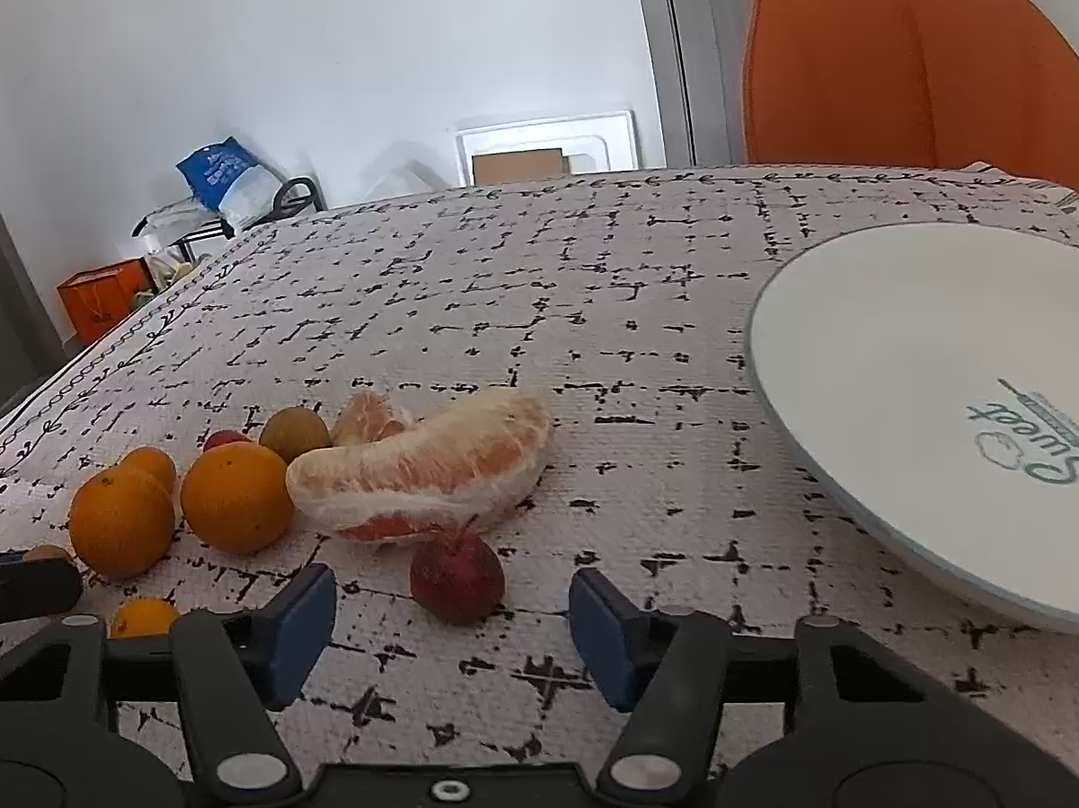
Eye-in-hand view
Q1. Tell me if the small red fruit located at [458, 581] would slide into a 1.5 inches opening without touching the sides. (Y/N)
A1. Y.

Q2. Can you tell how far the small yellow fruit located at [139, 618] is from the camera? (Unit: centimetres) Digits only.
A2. 17.6

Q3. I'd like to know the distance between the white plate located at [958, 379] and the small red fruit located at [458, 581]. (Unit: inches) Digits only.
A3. 7.5

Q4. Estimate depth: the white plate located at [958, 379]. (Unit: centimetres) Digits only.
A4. 19.0

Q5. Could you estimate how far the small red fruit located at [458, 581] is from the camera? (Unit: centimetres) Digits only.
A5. 17.1

